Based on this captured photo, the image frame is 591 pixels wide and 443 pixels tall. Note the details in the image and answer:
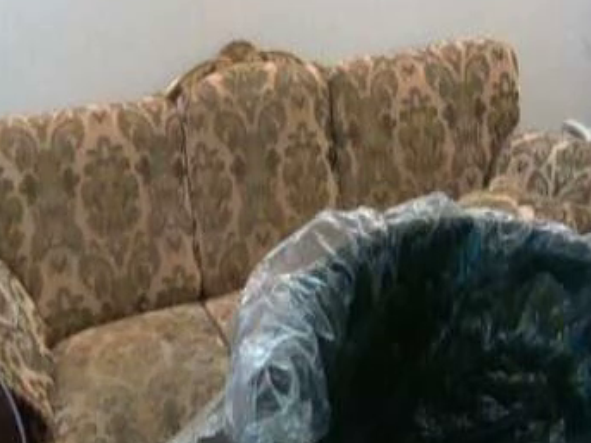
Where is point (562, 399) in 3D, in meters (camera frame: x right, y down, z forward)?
(0.122, 0.062, 0.277)

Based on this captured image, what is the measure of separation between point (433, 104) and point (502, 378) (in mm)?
1910

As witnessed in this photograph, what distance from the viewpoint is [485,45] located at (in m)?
2.235

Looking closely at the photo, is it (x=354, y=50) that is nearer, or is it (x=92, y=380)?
(x=92, y=380)

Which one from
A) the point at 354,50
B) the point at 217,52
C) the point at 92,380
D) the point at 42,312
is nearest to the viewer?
the point at 92,380

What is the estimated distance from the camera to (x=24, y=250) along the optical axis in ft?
5.303

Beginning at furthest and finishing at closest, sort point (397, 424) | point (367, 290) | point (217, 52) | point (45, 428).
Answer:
point (217, 52)
point (45, 428)
point (397, 424)
point (367, 290)

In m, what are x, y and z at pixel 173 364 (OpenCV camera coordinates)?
(-0.320, 0.277, 1.416)

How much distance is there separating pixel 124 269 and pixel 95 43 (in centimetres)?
65.4

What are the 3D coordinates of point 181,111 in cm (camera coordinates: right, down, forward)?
(-38.7, -28.0, 186.2)

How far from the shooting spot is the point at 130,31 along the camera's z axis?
6.524 feet

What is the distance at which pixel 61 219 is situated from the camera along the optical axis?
1.662 metres

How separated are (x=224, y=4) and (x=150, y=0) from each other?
279mm

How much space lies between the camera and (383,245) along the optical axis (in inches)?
10.12

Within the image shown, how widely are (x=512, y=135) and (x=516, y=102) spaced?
0.303 ft

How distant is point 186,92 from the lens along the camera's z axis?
1.888 meters

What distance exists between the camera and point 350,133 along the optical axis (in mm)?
2038

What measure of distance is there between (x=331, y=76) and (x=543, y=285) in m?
1.816

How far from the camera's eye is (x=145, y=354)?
4.851 feet

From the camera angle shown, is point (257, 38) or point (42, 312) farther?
point (257, 38)

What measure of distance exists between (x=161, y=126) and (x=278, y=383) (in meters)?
1.710

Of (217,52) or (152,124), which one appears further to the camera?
(217,52)

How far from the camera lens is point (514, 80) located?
2.226 meters
